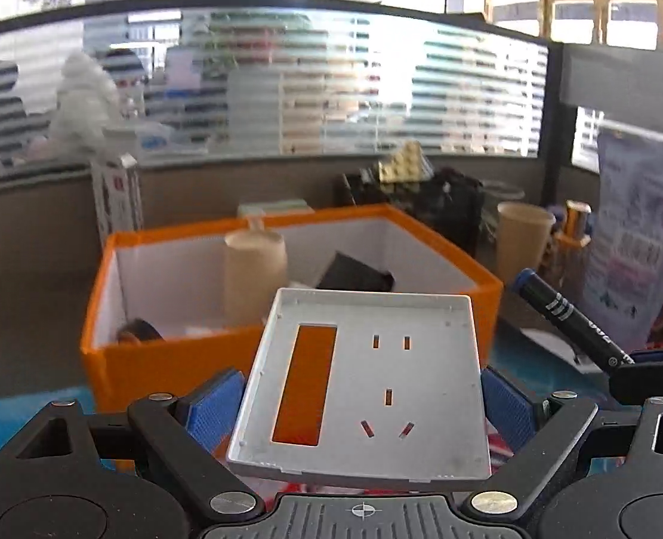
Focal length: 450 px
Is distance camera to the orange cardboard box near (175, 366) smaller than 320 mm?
Yep.
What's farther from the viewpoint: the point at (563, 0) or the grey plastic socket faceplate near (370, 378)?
The point at (563, 0).
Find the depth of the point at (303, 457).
128 mm.
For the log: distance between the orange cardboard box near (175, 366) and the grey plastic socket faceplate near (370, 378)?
136 mm.
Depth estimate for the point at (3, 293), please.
474 mm.
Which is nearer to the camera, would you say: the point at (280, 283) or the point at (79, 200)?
The point at (280, 283).
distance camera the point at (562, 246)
458 mm.
